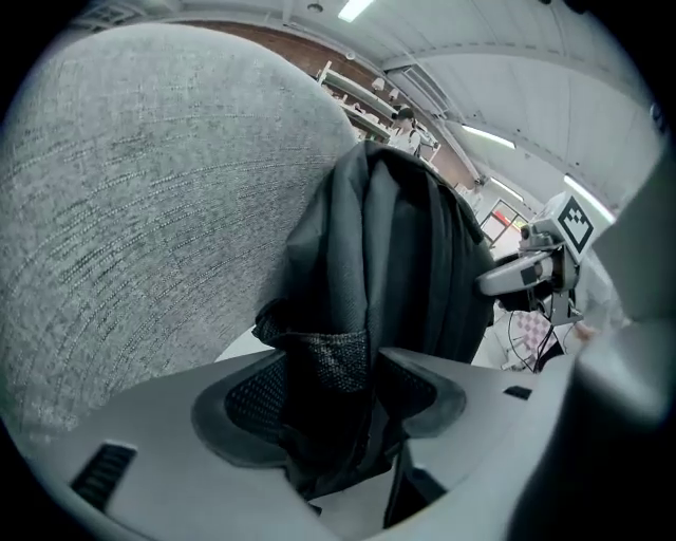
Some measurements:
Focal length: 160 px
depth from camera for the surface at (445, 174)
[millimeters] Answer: Approx. 4053 mm.
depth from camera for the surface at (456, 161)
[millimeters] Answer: Approx. 3826 mm.
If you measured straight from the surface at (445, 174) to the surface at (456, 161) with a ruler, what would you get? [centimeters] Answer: Approx. 71 cm.
